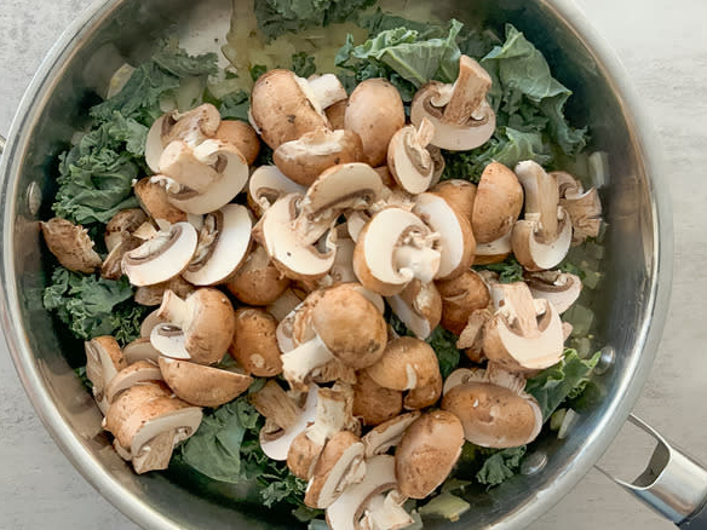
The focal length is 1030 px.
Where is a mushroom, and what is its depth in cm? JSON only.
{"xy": [540, 222], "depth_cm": 45.7}
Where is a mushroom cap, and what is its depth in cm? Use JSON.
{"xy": [202, 382], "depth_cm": 44.3}
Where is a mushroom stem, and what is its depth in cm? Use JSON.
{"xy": [467, 92], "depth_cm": 44.8}
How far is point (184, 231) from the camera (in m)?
0.460
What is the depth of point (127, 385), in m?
0.456
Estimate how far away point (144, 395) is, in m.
0.450
